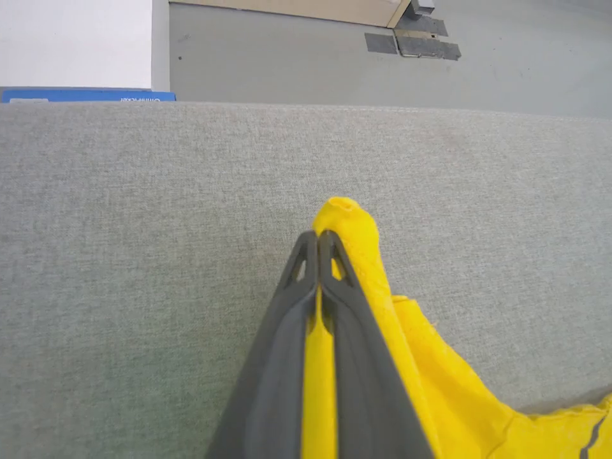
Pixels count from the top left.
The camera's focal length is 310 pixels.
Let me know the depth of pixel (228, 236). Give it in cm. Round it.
15 cm
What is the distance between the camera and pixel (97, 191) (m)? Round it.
0.14 m
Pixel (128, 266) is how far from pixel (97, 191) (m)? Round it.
0.04 m
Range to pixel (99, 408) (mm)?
117 mm
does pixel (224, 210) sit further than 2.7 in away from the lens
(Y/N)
Y
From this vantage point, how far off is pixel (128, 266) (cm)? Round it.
13 cm
